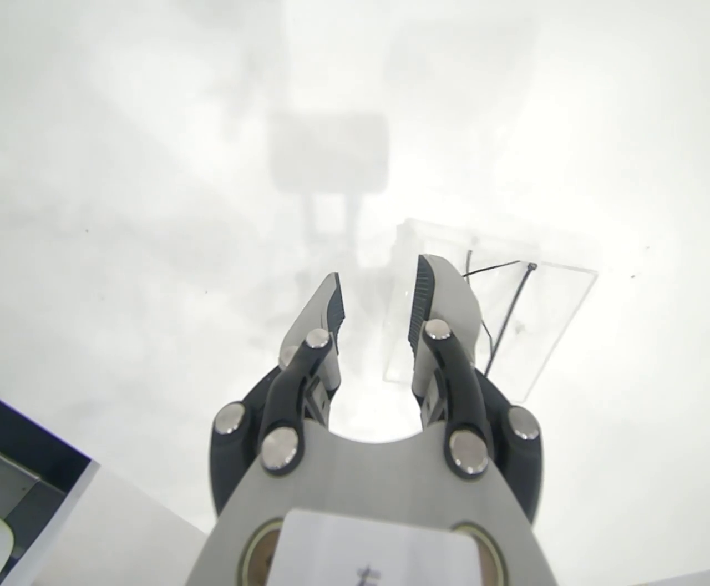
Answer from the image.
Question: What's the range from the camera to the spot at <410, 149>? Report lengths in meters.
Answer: 0.141

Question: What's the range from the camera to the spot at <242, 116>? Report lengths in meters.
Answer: 0.134

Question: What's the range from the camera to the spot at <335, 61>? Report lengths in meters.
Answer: 0.126

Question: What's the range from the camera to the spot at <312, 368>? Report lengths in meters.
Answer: 0.077

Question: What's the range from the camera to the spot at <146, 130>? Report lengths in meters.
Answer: 0.136

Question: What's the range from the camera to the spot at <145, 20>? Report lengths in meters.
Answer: 0.119

